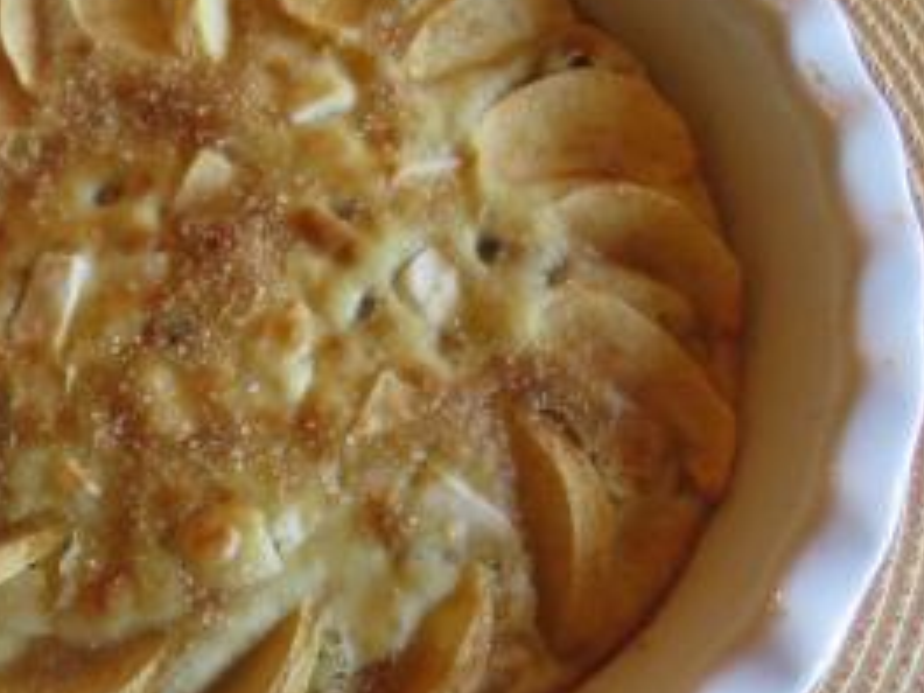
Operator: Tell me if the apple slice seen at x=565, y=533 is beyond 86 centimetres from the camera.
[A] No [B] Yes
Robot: A
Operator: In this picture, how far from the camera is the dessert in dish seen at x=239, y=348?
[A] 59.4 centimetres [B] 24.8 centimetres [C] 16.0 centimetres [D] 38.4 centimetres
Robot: A
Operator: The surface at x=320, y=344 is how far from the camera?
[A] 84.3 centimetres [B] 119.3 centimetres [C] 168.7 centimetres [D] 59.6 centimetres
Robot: D
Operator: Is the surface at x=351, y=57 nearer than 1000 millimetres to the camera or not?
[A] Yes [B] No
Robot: A
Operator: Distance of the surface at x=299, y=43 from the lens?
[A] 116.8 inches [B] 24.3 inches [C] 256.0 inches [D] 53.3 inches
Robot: B
